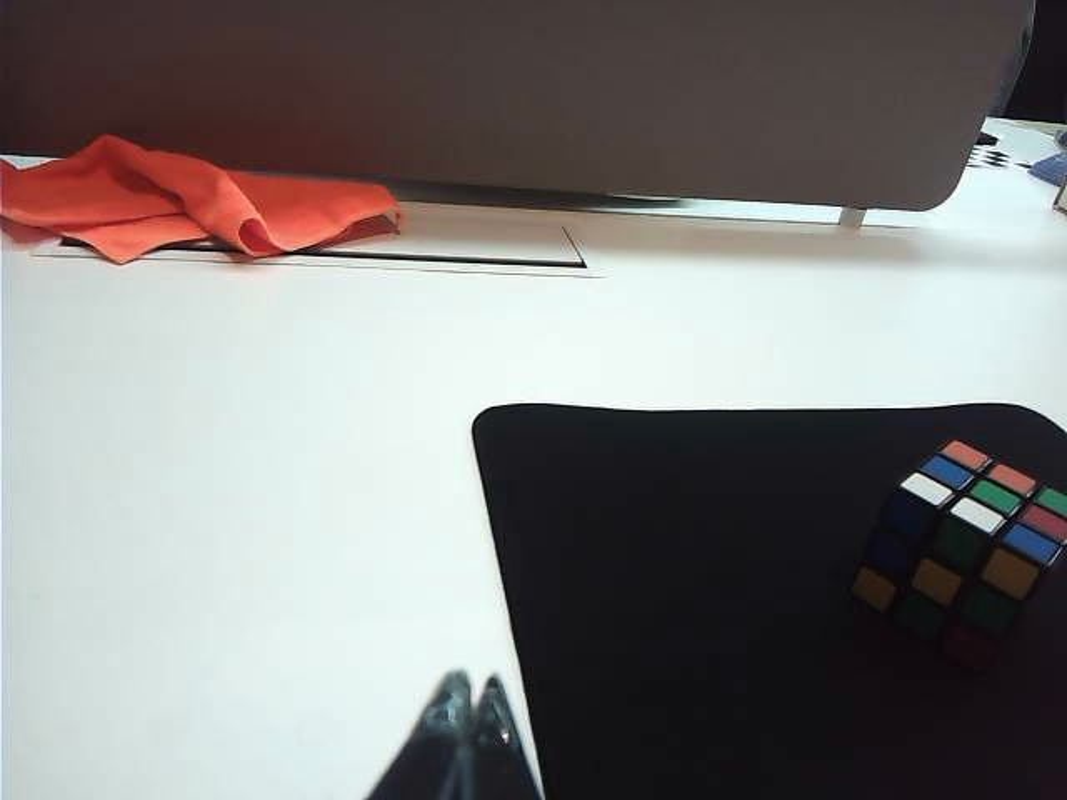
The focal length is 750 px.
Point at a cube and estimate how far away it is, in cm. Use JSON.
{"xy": [969, 537], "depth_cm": 27.9}
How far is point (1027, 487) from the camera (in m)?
0.304
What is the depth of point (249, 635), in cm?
27.2
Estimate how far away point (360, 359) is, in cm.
44.4
